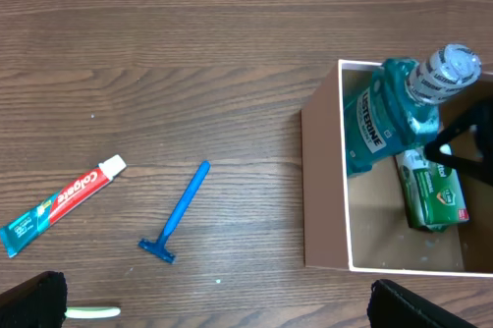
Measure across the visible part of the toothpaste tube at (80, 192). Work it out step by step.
Real size ≈ 14.7 cm
Edge pixels: (3, 244), (125, 163)
Size in the image = sqrt((125 - 3)^2 + (244 - 163)^2) = 146 px
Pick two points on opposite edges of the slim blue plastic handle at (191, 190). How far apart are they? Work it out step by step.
Real size ≈ 9.3 cm
Edge pixels: (164, 237), (208, 162)
Size in the image = sqrt((208 - 164)^2 + (237 - 162)^2) = 87 px
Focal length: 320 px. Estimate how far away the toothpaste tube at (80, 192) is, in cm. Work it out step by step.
Distance from the camera = focal length * real size / size in the image = 320 * 14.7 / 146 = 32.2 cm
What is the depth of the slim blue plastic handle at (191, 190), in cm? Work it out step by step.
Distance from the camera = focal length * real size / size in the image = 320 * 9.3 / 87 = 34.2 cm
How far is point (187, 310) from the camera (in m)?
0.325
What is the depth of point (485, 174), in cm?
23.6
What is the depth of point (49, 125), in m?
0.361
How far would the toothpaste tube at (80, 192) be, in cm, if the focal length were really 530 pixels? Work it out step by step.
Distance from the camera = focal length * real size / size in the image = 530 * 14.7 / 146 = 53.4 cm
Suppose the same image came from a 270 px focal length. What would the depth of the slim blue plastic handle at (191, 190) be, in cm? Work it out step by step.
Distance from the camera = focal length * real size / size in the image = 270 * 9.3 / 87 = 28.9 cm
